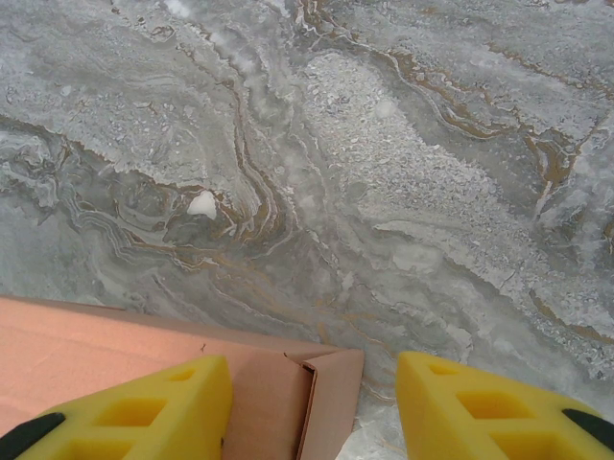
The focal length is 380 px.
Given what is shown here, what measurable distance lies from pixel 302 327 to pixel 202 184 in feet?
0.372

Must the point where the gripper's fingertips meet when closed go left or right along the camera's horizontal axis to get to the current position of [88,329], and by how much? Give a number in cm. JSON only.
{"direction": "left", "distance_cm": 7.1}

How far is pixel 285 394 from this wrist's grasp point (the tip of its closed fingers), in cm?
0.9

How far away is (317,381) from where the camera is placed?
0.100 m

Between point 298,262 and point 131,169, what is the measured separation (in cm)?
14.4

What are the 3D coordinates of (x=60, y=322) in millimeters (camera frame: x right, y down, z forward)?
(-81, 30, 122)

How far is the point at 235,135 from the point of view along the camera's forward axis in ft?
0.814

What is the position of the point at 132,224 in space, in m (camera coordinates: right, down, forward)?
(-0.117, -0.004, 0.250)

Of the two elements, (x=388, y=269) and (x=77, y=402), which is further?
(x=388, y=269)

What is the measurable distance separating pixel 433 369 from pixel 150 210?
0.218m

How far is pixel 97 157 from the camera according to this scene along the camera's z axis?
0.276 m

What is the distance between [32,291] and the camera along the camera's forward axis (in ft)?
0.840

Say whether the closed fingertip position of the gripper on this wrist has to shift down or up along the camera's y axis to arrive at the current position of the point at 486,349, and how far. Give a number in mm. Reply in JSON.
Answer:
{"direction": "down", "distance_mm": 20}

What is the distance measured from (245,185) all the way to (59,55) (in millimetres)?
233

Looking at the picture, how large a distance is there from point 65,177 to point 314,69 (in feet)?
0.657

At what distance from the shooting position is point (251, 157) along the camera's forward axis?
0.240 m

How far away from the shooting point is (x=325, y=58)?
0.811 feet

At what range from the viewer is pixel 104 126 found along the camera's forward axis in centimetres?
28.3

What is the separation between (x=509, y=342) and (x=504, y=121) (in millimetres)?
117

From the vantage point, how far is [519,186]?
0.628 ft

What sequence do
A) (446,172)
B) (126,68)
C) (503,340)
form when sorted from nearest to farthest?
(503,340), (446,172), (126,68)

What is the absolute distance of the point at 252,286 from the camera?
214 mm

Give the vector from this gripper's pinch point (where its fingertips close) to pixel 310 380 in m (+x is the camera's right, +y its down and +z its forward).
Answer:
(-0.001, 0.005, 0.008)

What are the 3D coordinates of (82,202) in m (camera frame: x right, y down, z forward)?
(-0.163, -0.020, 0.267)

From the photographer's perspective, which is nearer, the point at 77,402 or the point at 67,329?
the point at 77,402

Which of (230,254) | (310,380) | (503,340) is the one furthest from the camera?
(230,254)
